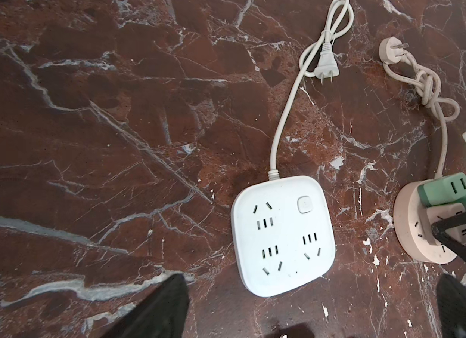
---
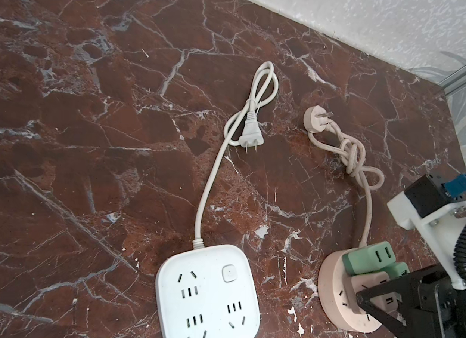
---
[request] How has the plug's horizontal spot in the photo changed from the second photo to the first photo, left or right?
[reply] right
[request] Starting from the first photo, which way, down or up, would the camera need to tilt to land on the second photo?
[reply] up
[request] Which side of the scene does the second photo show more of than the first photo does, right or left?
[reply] right
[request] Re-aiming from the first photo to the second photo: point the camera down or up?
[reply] up
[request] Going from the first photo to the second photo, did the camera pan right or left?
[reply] right
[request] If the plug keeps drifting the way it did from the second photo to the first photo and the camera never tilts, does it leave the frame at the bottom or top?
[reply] top
